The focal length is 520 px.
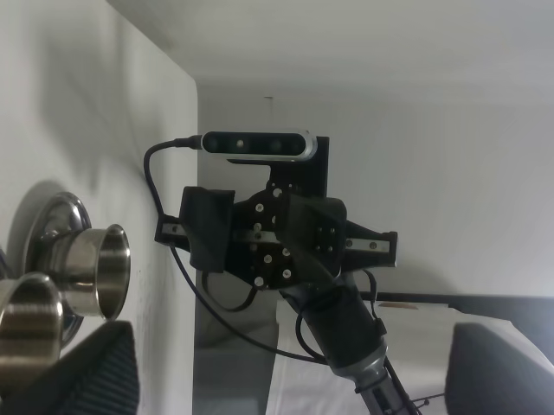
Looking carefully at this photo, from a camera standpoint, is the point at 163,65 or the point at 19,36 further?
the point at 163,65

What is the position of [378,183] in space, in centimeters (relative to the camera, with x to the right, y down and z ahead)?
(18.9, -5.3, 101.6)

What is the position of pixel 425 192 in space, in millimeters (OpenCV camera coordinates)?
(279, -36, 1019)

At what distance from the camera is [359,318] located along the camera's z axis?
0.40 meters

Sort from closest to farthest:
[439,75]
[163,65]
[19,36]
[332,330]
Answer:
[19,36], [332,330], [163,65], [439,75]

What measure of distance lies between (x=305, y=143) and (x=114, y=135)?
7.65 inches

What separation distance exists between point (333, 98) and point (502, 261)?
1.516 ft

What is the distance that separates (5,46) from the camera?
287 millimetres

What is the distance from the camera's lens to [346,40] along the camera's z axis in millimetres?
589

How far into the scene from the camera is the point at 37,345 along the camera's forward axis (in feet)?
0.76

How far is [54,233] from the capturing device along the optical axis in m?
0.33

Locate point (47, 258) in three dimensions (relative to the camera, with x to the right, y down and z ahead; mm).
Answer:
(-134, 27, 304)

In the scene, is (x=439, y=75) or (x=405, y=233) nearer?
(x=439, y=75)

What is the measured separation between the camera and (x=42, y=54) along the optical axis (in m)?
0.33

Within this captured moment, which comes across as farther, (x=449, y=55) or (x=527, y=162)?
(x=527, y=162)

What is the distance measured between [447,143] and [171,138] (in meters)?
0.58

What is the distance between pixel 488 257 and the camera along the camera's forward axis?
103.7cm

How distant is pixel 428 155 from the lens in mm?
1006

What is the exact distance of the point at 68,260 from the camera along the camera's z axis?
297mm

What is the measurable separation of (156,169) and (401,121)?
573 millimetres

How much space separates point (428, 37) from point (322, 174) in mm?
298

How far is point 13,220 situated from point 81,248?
0.04 metres

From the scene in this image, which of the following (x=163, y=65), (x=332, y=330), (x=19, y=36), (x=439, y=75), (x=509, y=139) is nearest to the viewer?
(x=19, y=36)
